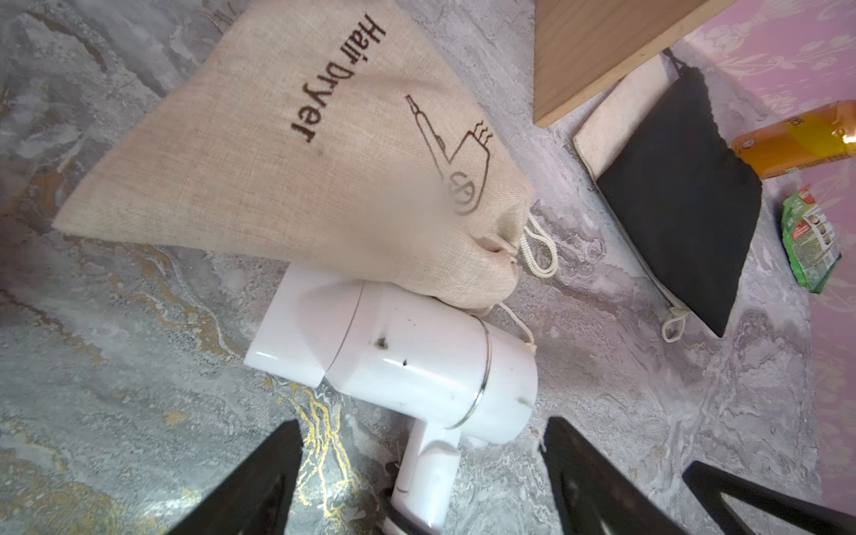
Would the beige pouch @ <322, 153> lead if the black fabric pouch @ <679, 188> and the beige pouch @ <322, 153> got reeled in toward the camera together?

yes

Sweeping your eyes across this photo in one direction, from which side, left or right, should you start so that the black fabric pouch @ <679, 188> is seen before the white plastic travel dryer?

right

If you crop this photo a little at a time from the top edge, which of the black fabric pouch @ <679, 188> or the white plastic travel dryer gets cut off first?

the black fabric pouch

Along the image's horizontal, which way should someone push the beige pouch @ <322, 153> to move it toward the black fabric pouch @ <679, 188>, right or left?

right

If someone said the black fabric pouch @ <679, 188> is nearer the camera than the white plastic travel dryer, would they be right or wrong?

wrong

